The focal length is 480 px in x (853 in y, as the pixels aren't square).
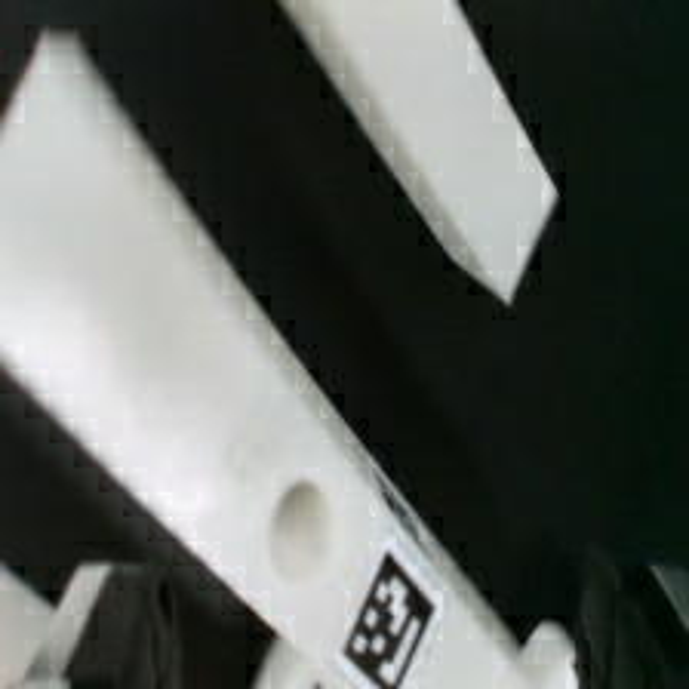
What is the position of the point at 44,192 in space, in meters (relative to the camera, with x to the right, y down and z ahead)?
(-0.056, -0.015, 0.090)

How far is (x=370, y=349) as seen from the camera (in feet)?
0.49

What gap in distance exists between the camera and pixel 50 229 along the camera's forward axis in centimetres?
9.1

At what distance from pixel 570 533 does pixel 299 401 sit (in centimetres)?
12.9

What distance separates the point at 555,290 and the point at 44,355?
150 millimetres

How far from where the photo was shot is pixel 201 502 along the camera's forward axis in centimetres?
10.9

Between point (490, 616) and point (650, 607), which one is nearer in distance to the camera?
point (650, 607)

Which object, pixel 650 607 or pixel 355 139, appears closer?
pixel 650 607

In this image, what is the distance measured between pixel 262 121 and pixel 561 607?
157 mm

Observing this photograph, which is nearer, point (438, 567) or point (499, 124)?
point (499, 124)

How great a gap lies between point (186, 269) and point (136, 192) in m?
0.01

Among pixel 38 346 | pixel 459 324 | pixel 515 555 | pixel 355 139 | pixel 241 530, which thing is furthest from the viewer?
pixel 515 555

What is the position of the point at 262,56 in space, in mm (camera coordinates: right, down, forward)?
(-22, -41, 125)

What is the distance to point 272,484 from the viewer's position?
0.11m

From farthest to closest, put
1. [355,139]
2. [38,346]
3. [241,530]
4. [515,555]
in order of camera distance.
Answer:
[515,555]
[355,139]
[241,530]
[38,346]

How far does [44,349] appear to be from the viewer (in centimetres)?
9.4

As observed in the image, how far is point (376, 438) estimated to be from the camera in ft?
0.51

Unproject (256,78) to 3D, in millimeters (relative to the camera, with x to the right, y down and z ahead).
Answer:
(-24, -38, 126)

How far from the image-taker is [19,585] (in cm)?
12.8

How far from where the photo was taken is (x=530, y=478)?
0.18 m

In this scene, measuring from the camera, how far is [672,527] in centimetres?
20.9

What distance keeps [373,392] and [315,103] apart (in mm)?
53

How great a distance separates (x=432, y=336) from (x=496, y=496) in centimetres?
4.6
